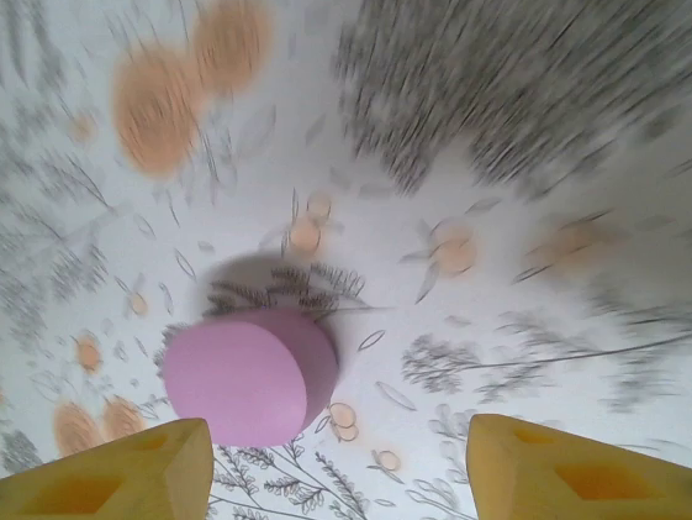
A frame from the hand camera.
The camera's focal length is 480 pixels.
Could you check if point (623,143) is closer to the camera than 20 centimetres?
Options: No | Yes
Yes
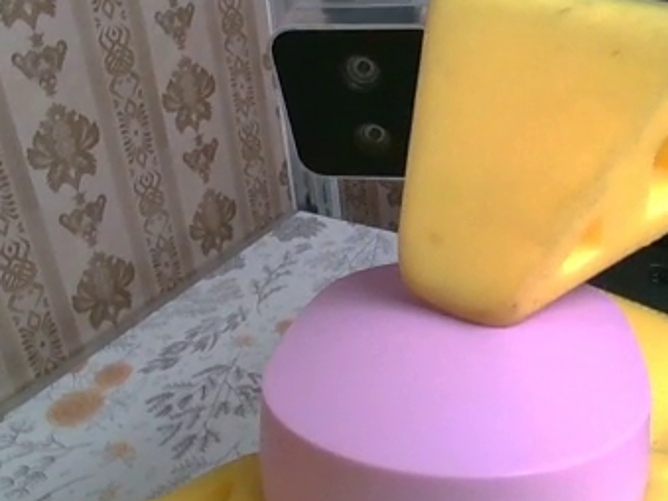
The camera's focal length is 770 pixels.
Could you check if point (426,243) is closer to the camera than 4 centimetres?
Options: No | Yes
No
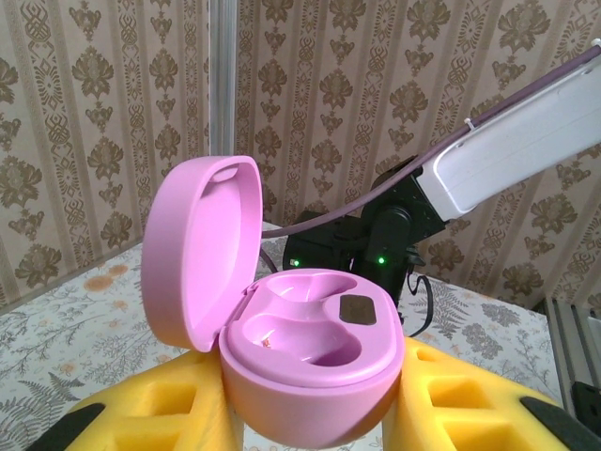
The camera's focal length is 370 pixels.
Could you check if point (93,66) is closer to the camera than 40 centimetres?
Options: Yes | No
No
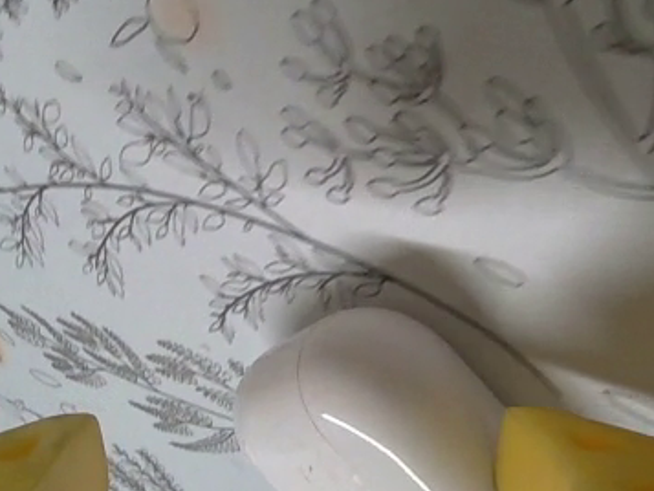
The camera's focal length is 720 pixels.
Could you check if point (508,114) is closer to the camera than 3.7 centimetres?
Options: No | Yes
No
